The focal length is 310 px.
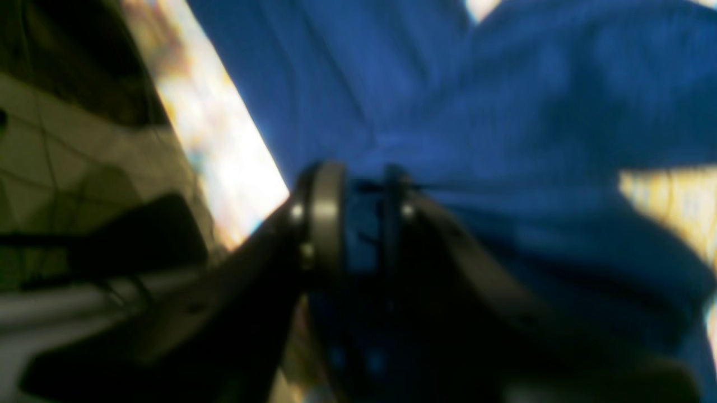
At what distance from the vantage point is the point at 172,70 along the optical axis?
20.8cm

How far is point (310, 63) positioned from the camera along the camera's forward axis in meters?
0.163

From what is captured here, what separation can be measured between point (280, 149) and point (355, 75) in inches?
2.14

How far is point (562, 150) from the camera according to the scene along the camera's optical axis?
0.143m

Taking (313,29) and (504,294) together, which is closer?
(504,294)

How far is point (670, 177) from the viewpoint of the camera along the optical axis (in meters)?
0.151

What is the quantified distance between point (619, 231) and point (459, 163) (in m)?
0.074

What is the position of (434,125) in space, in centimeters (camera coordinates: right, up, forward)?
(3.8, 3.8, 15.2)

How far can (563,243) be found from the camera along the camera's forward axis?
134 mm

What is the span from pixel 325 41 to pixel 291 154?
6.3 cm

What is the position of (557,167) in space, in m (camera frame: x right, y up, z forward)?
(0.092, 0.016, 0.142)

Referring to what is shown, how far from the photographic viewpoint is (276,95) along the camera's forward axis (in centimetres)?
16.4

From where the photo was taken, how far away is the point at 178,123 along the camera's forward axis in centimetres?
20.1

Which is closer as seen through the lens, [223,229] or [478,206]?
[478,206]

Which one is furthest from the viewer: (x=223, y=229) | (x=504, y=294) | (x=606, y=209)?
(x=223, y=229)

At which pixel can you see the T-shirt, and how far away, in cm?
(504, 111), 14.8 cm

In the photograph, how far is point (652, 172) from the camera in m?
0.145

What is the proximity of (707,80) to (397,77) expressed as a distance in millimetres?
158
